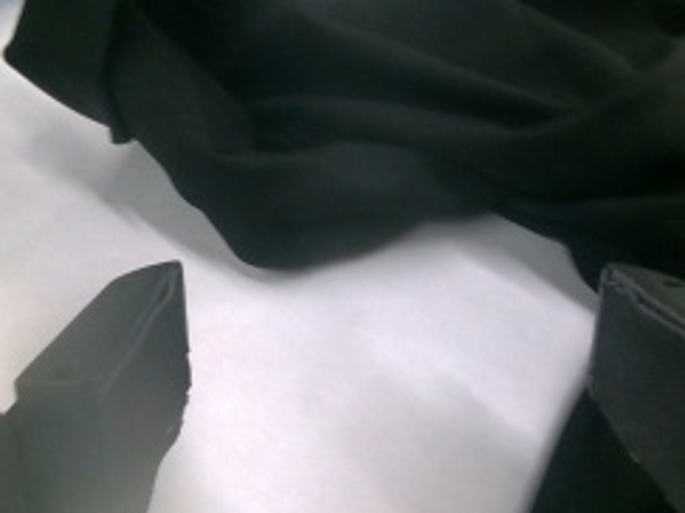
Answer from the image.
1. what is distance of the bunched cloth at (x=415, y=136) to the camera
16.6 cm.
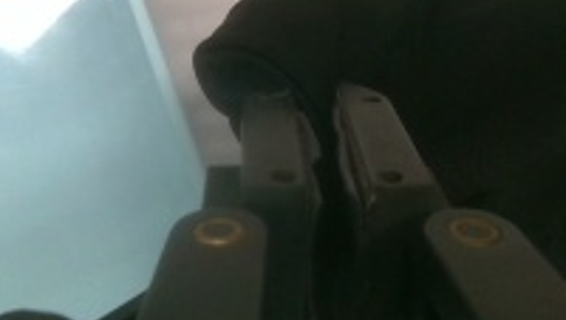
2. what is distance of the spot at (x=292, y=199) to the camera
8.0 cm.
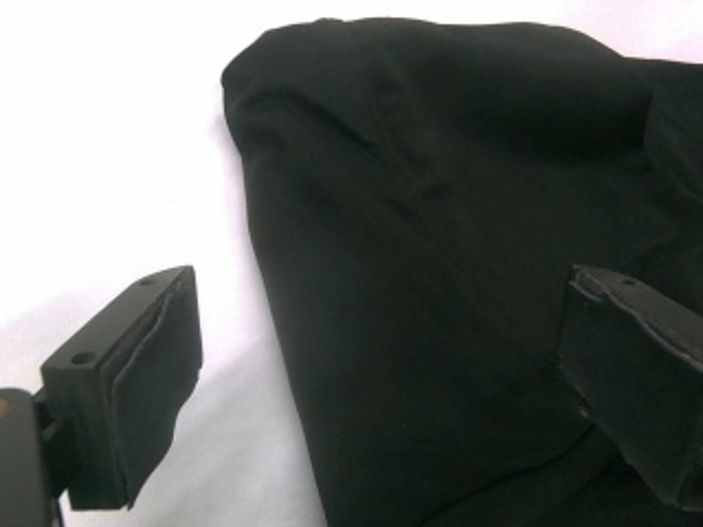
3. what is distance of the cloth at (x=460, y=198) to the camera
17.5 cm.
